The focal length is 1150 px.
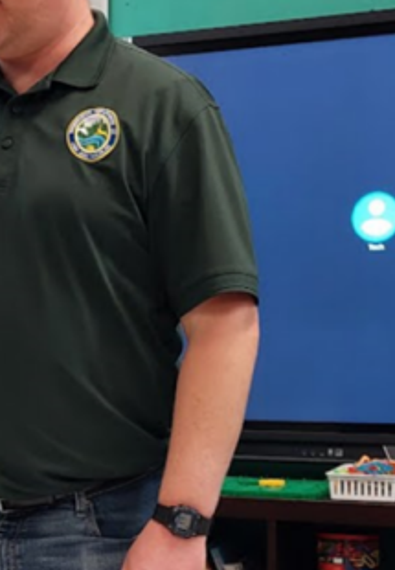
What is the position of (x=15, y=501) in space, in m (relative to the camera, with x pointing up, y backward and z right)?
(-0.22, -1.17, -0.19)

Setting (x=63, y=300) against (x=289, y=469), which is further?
(x=289, y=469)

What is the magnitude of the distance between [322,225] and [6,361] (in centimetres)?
151

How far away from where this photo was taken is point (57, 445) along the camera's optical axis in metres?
1.17

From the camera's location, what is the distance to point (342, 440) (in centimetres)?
254

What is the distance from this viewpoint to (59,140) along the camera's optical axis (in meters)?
1.22

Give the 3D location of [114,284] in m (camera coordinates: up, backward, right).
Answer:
(0.00, -1.20, -0.09)

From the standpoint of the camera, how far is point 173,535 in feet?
3.54

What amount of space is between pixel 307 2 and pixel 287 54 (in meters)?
0.20

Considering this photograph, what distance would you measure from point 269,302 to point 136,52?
1379 millimetres

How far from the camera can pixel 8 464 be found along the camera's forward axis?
1.17 m

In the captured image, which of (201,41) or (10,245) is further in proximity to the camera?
(201,41)

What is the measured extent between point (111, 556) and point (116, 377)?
0.61ft

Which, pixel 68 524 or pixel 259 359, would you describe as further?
pixel 259 359

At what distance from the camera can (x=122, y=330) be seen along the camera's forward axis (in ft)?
3.95

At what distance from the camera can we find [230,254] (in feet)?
3.86

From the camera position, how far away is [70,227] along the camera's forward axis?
119 cm

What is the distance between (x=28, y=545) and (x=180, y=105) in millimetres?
485

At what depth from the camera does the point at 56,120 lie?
4.07 ft

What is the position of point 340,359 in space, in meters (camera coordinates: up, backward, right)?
(-0.17, -2.58, 0.32)

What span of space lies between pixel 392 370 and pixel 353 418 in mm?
137
